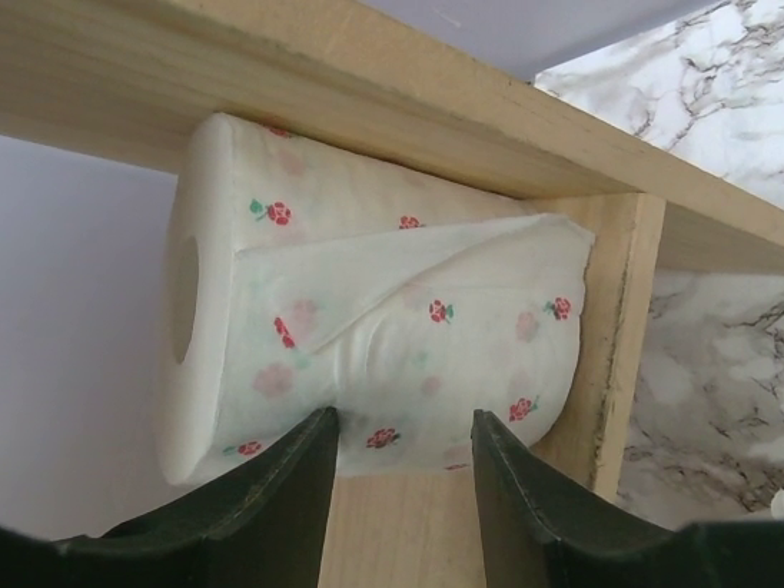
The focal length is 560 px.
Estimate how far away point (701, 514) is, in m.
0.369
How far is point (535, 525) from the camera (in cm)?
7.3
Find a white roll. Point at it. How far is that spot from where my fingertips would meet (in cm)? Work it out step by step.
Where the fingertips would meet: pixel (403, 421), depth: about 14.9 cm
White roll: pixel (306, 306), depth: about 14.8 cm
Forward = object depth - fingertip depth = 14.8 - 14.9 = -0.1 cm
Right of the fingertips: about -2.5 cm
Down from the fingertips: about -3.0 cm
Distance = sqrt(forward^2 + right^2 + down^2) = sqrt((-0.1)^2 + (-2.5)^2 + (-3.0)^2) = 3.9 cm
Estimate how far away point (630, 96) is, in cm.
43.3
